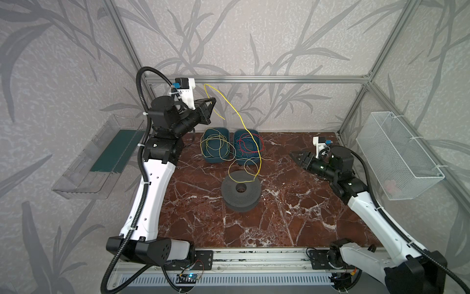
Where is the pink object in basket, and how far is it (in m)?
(392, 188), 0.737 m
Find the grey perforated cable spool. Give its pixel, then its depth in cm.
(241, 189), 95.9 cm
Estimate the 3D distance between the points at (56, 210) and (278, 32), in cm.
104.3
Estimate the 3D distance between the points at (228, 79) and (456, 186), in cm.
131.5
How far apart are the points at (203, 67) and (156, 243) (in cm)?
82.3
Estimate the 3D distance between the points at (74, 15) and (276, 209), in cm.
107.2
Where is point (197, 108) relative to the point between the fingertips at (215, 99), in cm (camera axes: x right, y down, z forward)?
-3.7, 5.1, -8.7
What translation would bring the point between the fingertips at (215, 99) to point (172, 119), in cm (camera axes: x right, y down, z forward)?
-8.2, 9.2, -15.3
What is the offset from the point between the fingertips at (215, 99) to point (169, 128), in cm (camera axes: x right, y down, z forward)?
-8.9, 11.6, -15.7
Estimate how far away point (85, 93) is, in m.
0.635
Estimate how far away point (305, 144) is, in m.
1.178
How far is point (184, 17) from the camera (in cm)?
77.6
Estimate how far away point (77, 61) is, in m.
0.605
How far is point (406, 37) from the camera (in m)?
0.768
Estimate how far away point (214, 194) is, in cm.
95.0
